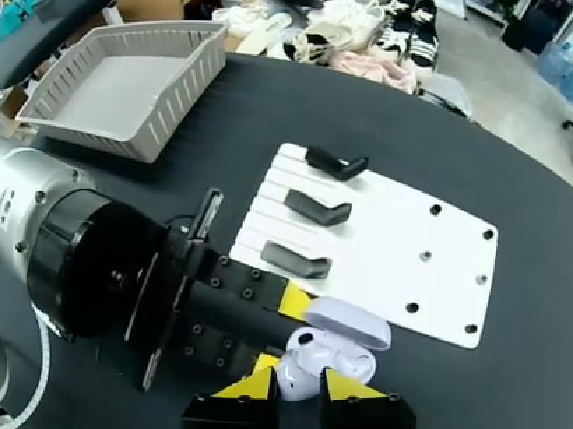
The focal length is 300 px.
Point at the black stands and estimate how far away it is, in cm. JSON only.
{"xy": [316, 204], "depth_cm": 29.8}
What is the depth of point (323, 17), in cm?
66.2
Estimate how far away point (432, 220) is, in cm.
32.2
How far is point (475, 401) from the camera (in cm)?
27.7
